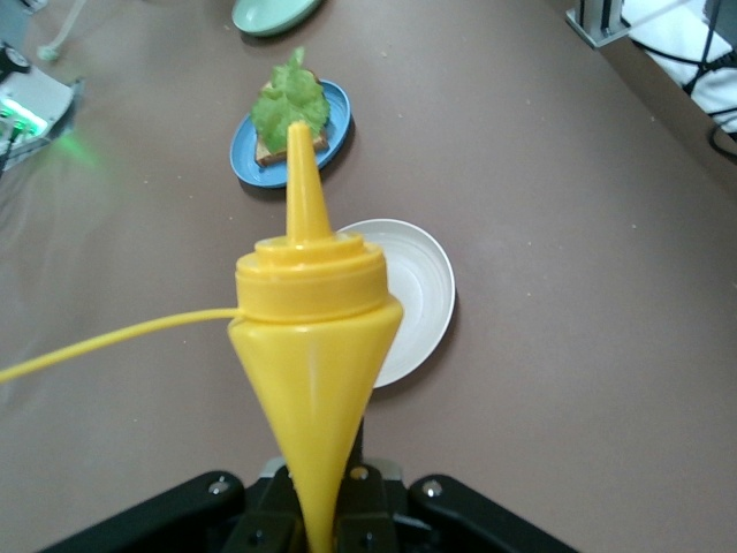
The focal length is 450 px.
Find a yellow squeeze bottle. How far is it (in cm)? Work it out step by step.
Location: (313, 328)
Endpoints: (237, 317), (383, 360)
Apparent size = √((383 - 237)² + (360 - 317)²) = 152 px
Real size ≈ 3.7 cm
Depth = focal length × real size / apparent size = 450 × 3.7 / 152 = 11.0 cm
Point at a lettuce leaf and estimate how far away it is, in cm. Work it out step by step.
Location: (293, 98)
Endpoints: (251, 119), (320, 85)
Apparent size = √((320 - 251)² + (119 - 85)²) = 77 px
Real size ≈ 11.1 cm
Depth = focal length × real size / apparent size = 450 × 11.1 / 77 = 64.9 cm
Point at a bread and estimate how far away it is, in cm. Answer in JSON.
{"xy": [265, 156], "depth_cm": 65.0}
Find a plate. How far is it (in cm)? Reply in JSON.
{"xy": [418, 264], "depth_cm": 49.3}
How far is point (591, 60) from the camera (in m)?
0.544
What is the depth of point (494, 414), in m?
0.409
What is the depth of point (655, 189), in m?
0.447
